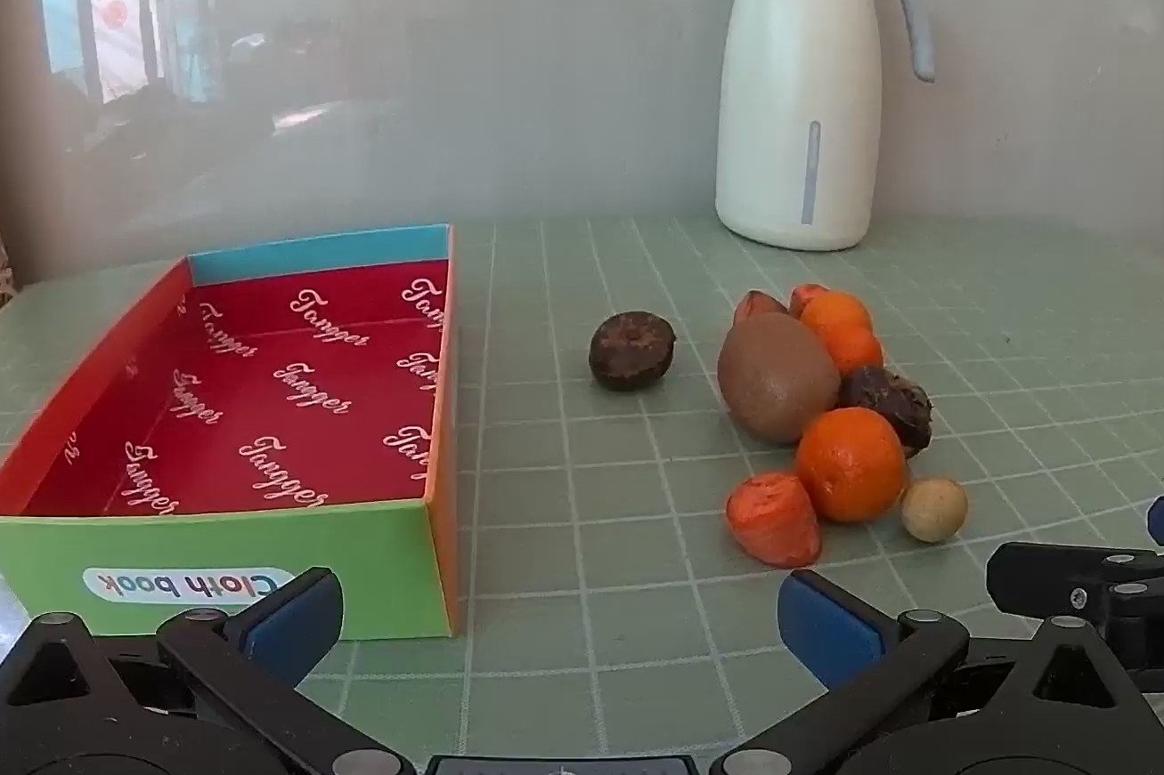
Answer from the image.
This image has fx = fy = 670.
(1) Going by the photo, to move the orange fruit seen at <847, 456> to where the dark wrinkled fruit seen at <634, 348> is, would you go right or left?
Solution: left
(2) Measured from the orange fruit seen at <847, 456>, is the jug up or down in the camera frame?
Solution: up
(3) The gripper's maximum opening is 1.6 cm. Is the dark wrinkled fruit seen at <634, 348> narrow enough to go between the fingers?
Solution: no
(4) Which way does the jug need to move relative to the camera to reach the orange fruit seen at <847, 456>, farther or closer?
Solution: closer
